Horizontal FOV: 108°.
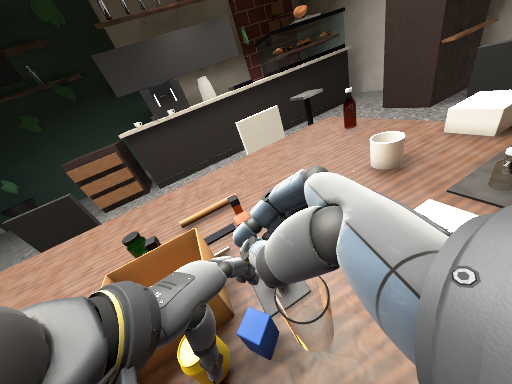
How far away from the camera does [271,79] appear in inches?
135.07

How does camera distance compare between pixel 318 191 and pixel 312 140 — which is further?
pixel 312 140

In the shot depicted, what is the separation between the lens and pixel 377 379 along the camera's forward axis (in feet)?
0.76

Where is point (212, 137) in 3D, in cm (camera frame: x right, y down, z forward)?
(-81.1, -101.6, 345.0)

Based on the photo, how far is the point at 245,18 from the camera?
459.6 cm

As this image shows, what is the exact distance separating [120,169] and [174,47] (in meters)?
2.43

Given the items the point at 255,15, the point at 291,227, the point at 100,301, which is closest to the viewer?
the point at 291,227

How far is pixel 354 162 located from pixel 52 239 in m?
1.98

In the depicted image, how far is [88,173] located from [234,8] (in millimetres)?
4870

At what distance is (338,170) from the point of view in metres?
0.65

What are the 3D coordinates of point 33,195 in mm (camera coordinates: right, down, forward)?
(-5149, 81, 4282)

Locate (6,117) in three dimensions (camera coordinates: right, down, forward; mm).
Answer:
(-4964, -1482, 3681)

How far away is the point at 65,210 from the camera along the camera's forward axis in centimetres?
129.0

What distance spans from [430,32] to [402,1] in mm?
558

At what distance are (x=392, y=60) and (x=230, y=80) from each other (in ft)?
12.20

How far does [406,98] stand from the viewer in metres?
2.84

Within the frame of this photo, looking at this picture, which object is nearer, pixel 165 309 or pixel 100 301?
pixel 100 301

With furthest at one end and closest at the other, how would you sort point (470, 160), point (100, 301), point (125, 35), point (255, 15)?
point (255, 15), point (125, 35), point (470, 160), point (100, 301)

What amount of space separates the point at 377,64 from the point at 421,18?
1.94 metres

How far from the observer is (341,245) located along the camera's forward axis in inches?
2.37

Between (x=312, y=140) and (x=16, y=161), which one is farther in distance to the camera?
(x=16, y=161)

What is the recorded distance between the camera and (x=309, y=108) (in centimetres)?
299.9

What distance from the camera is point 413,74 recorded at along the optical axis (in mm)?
2628
